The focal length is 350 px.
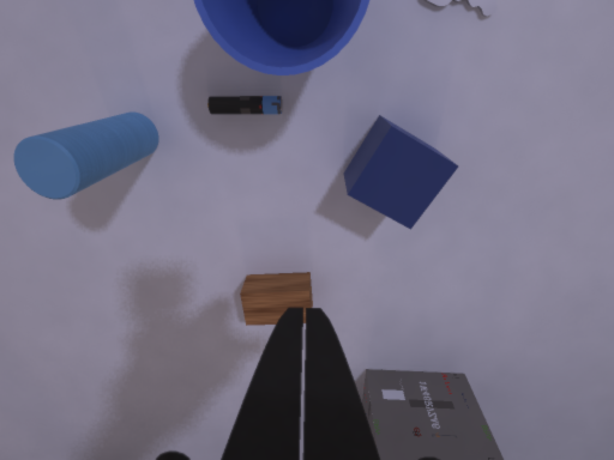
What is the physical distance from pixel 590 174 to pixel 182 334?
327mm

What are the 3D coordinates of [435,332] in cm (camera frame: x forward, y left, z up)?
(29.0, -10.6, -8.5)

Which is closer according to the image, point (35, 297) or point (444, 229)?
point (444, 229)

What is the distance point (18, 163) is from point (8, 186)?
5.12 inches

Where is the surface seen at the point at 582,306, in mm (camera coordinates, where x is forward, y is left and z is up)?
(273, -214, -59)

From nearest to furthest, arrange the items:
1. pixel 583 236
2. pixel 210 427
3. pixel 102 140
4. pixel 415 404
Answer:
pixel 102 140 → pixel 583 236 → pixel 415 404 → pixel 210 427

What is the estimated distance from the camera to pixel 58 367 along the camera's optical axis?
32.6cm

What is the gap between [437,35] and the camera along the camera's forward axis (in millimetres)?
199

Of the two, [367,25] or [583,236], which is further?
[583,236]

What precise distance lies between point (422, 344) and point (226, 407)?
0.646ft

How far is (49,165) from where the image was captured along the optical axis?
0.501 feet

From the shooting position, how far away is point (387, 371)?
1.007 feet

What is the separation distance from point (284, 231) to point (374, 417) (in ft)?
0.516

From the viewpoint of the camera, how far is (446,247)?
0.839ft

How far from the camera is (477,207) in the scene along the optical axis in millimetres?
242

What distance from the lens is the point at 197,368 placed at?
12.56 inches

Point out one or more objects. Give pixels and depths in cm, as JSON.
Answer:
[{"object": "cylinder", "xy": [83, 153], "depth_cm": 15.8}, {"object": "cube", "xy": [397, 173], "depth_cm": 19.0}, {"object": "battery", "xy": [245, 104], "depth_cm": 20.9}, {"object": "block", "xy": [275, 296], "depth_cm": 25.0}]

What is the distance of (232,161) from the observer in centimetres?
23.5
